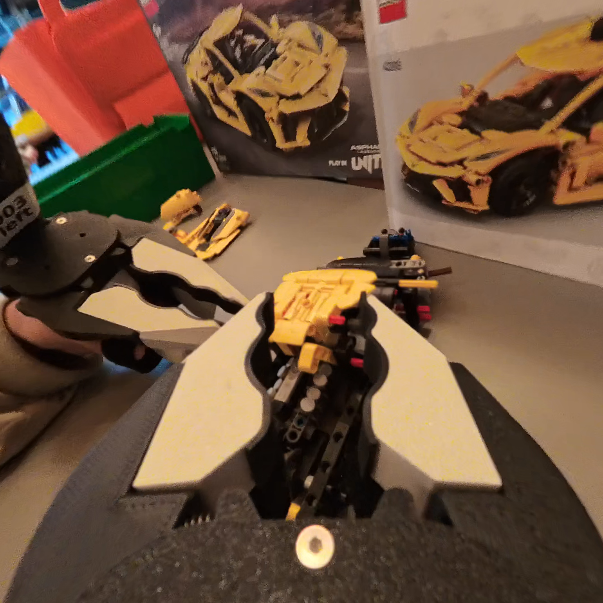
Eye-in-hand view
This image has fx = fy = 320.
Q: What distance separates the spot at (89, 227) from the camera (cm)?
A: 23 cm, roughly.
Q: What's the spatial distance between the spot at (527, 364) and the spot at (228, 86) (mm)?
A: Approximately 493 mm.
